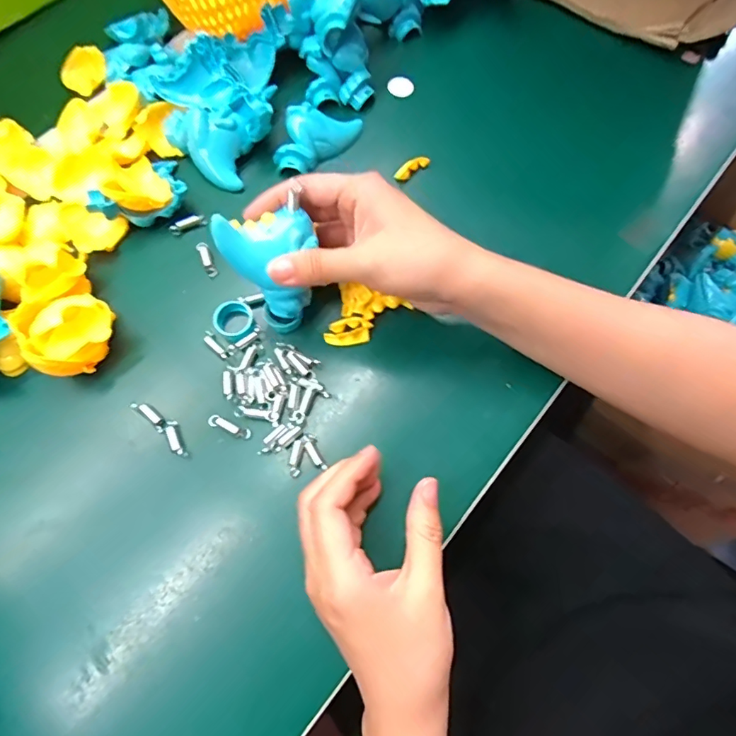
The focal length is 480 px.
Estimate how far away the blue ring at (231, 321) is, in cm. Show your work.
Edges: (212, 321), (255, 321)
Physical size ≈ 3.0 cm
Size in the image = 255 - 212 = 43 px
Distance from the camera = focal length · physical size / size in the image = 480 · 3.0 / 43 = 33.5 cm
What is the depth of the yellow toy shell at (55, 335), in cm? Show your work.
Edges: (7, 318), (115, 318)
Physical size ≈ 7.2 cm
Size in the image = 115 - 7 = 108 px
Distance from the camera = focal length · physical size / size in the image = 480 · 7.2 / 108 = 32.0 cm
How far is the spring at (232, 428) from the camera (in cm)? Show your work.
Edges: (208, 418), (250, 437)
Physical size ≈ 3.0 cm
Size in the image = √((250 - 208)² + (437 - 418)²) = 46 px
Distance from the camera = focal length · physical size / size in the image = 480 · 3.0 / 46 = 31.3 cm
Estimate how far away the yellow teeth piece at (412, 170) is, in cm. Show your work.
Edges: (394, 180), (428, 157)
Physical size ≈ 3.2 cm
Size in the image = √((428 - 394)² + (180 - 157)²) = 41 px
Distance from the camera = focal length · physical size / size in the image = 480 · 3.2 / 41 = 37.5 cm
